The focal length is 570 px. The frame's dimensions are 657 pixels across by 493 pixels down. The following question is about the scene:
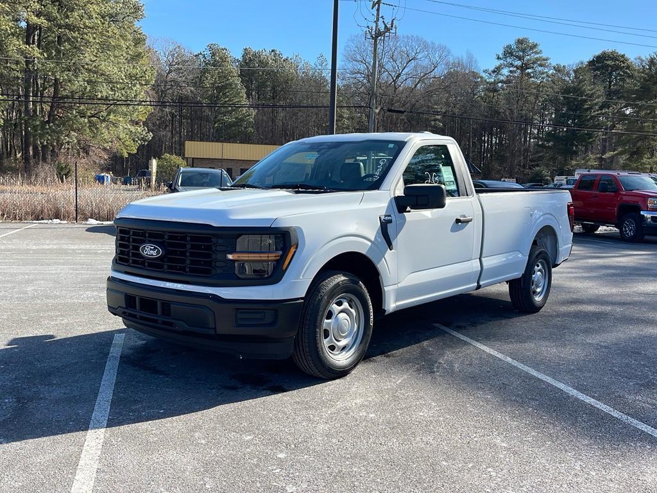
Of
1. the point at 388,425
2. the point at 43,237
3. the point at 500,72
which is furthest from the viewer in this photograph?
the point at 500,72

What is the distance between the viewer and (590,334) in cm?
617

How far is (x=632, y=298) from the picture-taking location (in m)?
8.25

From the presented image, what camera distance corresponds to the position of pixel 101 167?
63.2m

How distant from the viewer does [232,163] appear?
55.8 metres

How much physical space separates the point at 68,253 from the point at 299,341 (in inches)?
348

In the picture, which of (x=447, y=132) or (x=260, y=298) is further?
(x=447, y=132)

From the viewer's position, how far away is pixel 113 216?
59.7 feet

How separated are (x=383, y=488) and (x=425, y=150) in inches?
136

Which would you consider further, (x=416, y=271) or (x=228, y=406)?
(x=416, y=271)

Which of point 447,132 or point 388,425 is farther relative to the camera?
point 447,132

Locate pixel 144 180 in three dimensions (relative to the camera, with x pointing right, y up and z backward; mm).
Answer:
(-7527, 2684, -23344)

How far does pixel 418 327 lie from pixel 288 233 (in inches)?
109

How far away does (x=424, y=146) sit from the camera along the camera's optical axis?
5.56 meters

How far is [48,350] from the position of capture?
5.13m

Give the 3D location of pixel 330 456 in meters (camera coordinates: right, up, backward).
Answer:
(0.01, -1.22, -3.31)

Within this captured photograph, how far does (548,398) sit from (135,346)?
362cm

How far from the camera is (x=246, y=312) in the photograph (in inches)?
155

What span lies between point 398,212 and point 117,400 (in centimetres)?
264

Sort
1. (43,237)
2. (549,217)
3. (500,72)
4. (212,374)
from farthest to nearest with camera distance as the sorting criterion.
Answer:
(500,72) → (43,237) → (549,217) → (212,374)

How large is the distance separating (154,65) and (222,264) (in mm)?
71583

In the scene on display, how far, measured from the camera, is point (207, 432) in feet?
11.8

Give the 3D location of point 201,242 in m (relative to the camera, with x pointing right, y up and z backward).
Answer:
(-0.90, 0.03, -4.06)
